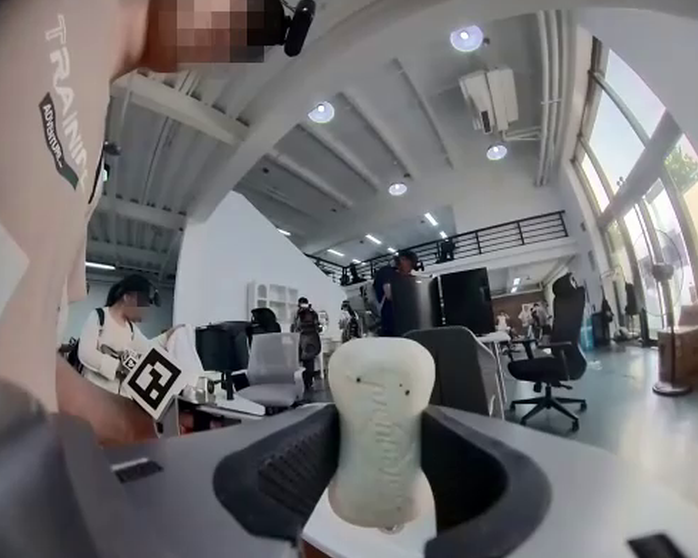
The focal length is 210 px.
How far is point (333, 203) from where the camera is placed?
26.279 feet

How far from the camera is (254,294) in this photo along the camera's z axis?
3690 millimetres

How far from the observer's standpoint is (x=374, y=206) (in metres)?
8.07

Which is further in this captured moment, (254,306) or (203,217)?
(254,306)

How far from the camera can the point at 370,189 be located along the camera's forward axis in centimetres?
762.8

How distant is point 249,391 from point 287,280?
3.22 meters

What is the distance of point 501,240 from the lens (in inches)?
203.68

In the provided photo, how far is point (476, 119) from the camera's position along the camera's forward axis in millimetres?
3666

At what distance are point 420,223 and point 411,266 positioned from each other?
658.9 centimetres

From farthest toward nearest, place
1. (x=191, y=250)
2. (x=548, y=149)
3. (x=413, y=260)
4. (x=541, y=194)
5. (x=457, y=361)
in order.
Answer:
(x=541, y=194) > (x=548, y=149) > (x=191, y=250) > (x=413, y=260) > (x=457, y=361)

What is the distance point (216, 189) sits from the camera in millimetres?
2028

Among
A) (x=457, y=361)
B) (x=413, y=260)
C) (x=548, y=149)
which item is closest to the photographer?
(x=457, y=361)

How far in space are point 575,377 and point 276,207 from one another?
885.4 centimetres

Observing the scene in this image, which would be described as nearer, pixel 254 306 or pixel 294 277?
pixel 254 306

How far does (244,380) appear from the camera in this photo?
5.489 ft

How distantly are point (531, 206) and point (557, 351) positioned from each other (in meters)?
5.78

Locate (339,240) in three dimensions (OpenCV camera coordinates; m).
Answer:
(-0.417, -1.569, 8.807)

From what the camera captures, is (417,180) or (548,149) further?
(417,180)

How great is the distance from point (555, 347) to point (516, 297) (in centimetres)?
697.5

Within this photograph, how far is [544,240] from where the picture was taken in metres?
4.29

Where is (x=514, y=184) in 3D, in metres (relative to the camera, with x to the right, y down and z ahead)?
(4.715, -2.912, 5.023)

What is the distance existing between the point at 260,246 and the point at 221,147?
8.038 ft

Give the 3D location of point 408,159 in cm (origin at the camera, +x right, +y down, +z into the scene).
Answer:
(176.5, -377.9, 617.6)
